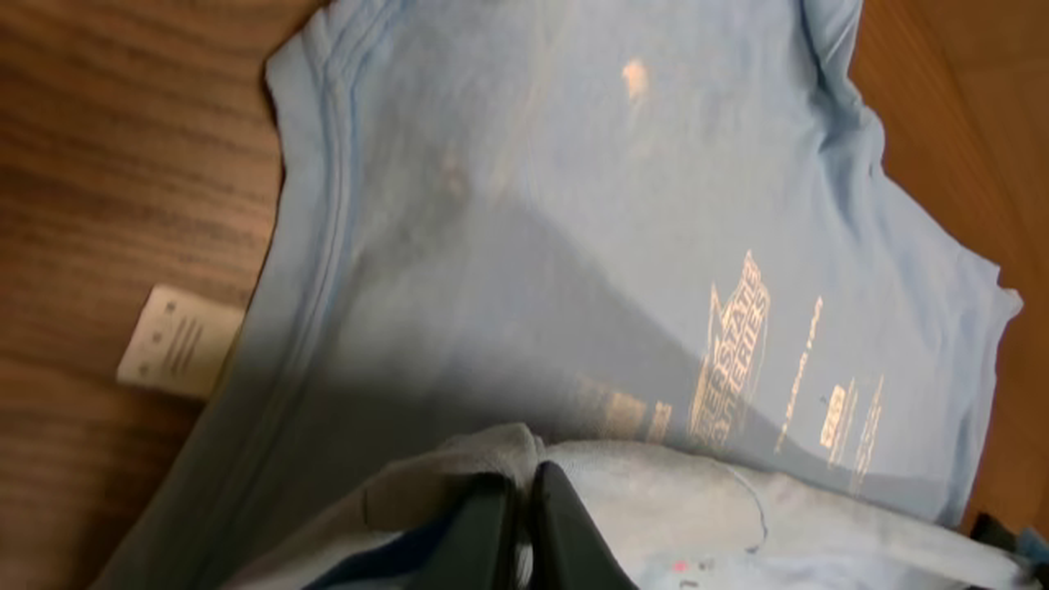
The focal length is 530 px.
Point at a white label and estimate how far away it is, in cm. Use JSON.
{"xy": [187, 328], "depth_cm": 14.6}
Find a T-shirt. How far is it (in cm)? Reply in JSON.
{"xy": [607, 248], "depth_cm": 23.0}
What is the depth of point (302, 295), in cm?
16.2
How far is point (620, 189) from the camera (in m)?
0.230
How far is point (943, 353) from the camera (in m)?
0.465
